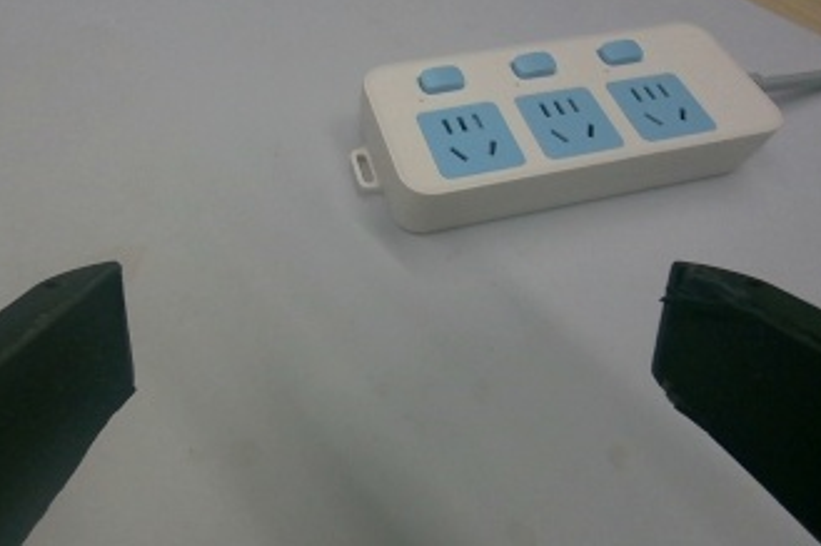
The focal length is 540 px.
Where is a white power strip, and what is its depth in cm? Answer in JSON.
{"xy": [532, 128], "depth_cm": 21.2}
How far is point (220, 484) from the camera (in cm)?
16.9
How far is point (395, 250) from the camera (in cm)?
21.6
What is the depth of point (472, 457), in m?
0.18
